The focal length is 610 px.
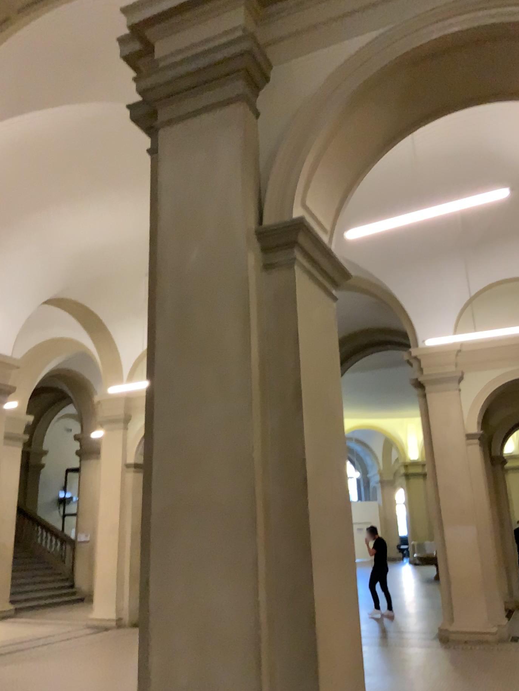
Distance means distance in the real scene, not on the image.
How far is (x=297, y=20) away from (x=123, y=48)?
1089 millimetres

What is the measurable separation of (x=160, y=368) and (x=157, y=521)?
74 centimetres

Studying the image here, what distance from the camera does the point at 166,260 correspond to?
322cm

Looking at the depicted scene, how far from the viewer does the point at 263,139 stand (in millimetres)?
3326

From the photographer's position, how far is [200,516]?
271 cm

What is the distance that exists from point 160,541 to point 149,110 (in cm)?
244

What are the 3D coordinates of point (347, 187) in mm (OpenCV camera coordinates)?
(555, -992, 3797)

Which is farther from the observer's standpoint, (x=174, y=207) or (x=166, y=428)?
(x=174, y=207)

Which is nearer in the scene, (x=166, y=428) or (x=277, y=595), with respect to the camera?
(x=277, y=595)

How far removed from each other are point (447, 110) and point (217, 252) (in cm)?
165

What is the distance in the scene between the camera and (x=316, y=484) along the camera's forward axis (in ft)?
9.07

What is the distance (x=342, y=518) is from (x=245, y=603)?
562 millimetres

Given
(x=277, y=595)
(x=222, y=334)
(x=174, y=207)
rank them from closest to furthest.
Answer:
(x=277, y=595), (x=222, y=334), (x=174, y=207)

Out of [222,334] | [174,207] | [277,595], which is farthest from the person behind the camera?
[174,207]

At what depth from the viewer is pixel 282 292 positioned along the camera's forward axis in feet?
10.2

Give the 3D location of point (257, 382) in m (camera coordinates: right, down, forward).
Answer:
(-0.01, 0.18, 2.92)

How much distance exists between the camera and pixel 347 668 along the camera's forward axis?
275 centimetres

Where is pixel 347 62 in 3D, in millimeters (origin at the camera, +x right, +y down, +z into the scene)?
(461, -1477, 3149)

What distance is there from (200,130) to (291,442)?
176 centimetres

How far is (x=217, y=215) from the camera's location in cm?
309

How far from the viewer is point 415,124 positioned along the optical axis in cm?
360

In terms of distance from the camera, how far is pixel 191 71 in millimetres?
3397
